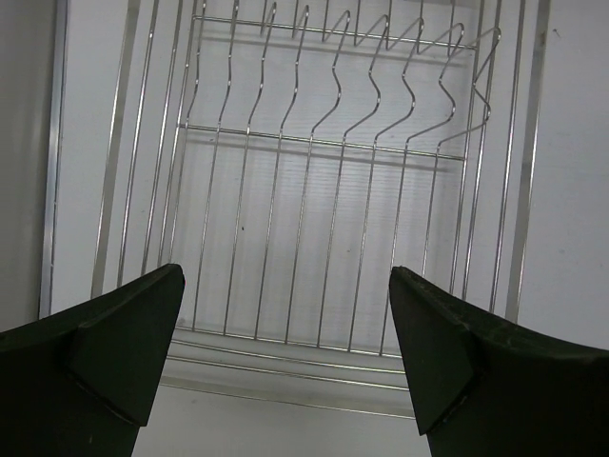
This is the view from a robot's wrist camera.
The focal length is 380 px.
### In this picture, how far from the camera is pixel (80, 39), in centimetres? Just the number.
39.1

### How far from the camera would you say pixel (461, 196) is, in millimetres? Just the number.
375

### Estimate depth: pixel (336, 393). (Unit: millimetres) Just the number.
373

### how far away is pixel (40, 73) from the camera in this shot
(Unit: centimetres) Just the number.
39.5

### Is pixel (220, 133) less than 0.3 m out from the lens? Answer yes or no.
no

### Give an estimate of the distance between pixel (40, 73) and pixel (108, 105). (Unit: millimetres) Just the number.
86

